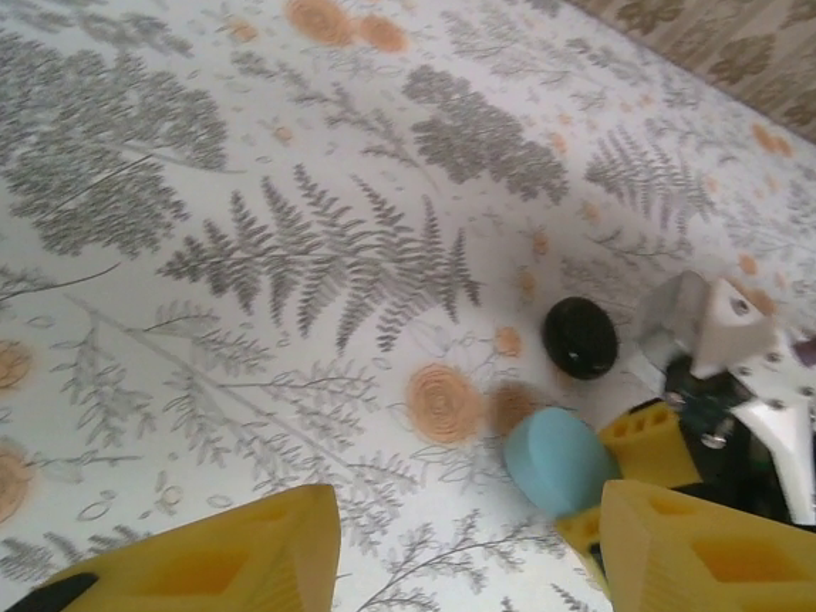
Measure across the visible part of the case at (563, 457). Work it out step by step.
Real size ≈ 4.4 cm
Opposite edges: (525, 496), (591, 430)
Size in the image = √((591 − 525)² + (496 − 430)²) = 93 px
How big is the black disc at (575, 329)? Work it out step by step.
Real size ≈ 4.8 cm
Opposite edges: (559, 301), (601, 375)
Size in the image = √((601 − 559)² + (375 − 301)²) = 85 px
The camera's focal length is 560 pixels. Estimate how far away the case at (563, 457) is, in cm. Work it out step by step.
Depth = focal length × real size / size in the image = 560 × 4.4 / 93 = 26.5 cm
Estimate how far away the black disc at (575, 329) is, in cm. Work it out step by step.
Depth = focal length × real size / size in the image = 560 × 4.8 / 85 = 31.6 cm
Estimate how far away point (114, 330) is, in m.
0.211
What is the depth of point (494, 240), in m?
0.332
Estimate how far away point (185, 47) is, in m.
0.275
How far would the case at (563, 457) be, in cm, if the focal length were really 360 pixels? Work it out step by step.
Depth = focal length × real size / size in the image = 360 × 4.4 / 93 = 17.0 cm
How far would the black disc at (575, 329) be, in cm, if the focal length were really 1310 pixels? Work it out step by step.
Depth = focal length × real size / size in the image = 1310 × 4.8 / 85 = 74.0 cm
